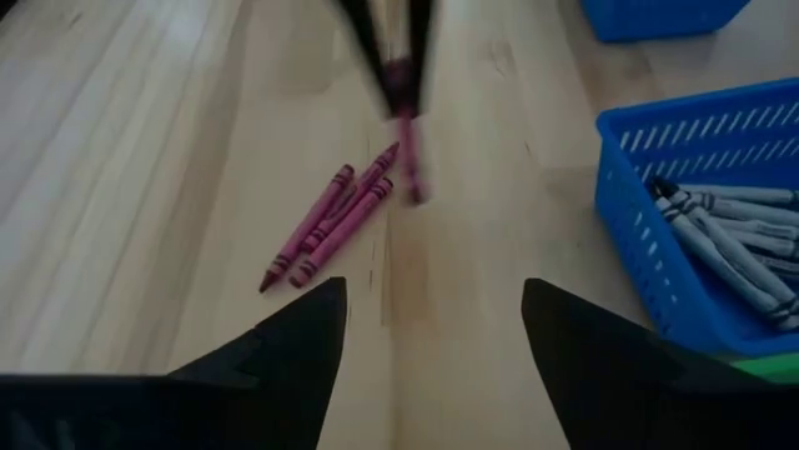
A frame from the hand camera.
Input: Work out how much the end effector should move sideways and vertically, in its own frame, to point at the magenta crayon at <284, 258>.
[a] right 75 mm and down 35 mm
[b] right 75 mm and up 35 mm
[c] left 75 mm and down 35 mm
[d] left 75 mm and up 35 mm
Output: c
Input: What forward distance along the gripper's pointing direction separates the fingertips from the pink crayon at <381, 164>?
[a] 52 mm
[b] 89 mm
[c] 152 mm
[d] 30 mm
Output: c
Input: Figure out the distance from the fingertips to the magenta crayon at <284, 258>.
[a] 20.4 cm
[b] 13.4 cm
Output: b
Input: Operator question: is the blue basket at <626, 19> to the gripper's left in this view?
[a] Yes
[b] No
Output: b
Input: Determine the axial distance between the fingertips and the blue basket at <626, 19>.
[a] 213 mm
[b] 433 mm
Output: a
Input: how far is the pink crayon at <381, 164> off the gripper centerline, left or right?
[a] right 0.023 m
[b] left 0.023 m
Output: b
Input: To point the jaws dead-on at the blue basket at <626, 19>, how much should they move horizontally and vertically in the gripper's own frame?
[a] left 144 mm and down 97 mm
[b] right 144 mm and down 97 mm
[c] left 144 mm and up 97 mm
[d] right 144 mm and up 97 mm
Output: d
